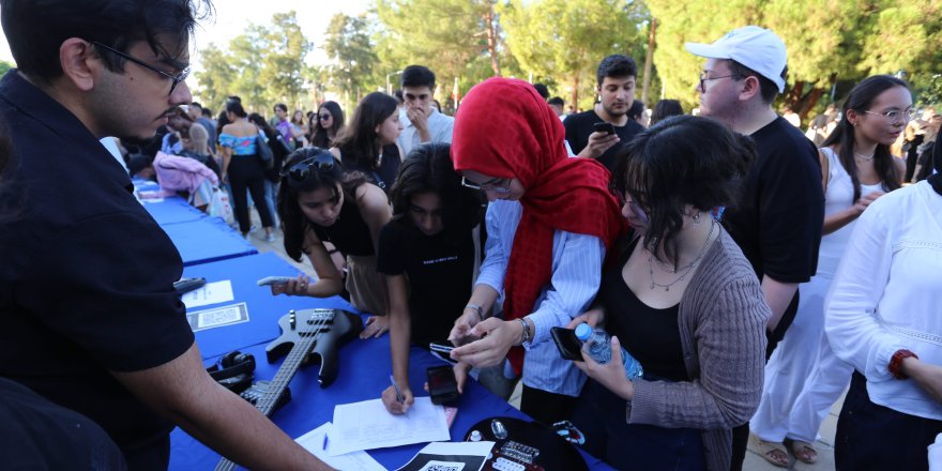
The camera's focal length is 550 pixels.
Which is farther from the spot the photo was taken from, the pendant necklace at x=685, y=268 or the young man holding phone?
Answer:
young man holding phone
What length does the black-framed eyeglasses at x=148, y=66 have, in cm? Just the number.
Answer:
15.1
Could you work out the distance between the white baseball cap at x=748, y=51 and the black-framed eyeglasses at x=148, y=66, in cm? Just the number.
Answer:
129.5
